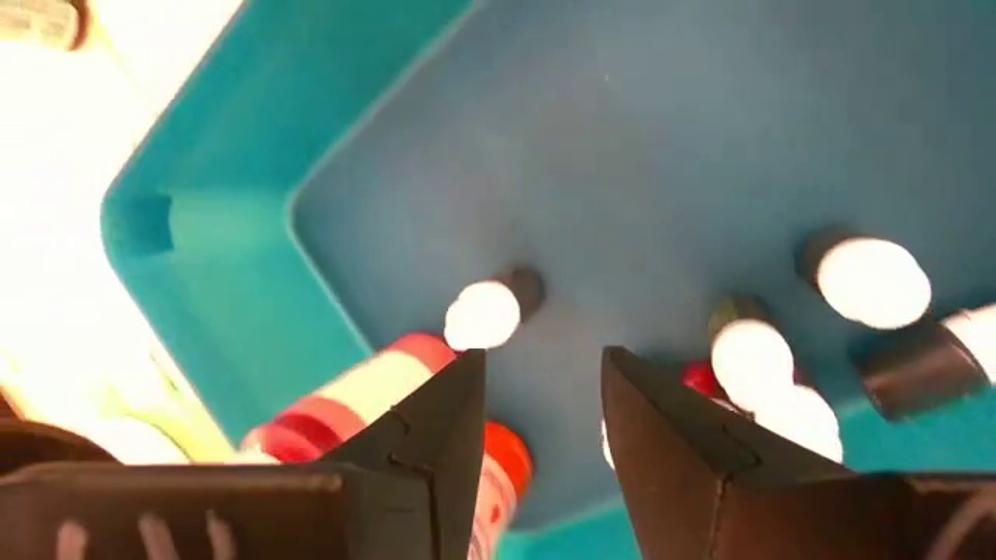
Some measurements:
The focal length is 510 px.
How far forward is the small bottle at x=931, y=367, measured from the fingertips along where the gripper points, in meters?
0.013 m
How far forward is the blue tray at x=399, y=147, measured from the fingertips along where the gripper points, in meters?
0.085 m
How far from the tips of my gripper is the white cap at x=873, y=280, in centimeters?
6.9 cm
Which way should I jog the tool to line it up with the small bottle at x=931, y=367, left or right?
right
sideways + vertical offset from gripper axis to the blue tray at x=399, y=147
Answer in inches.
1.8 in left / 1.6 in up
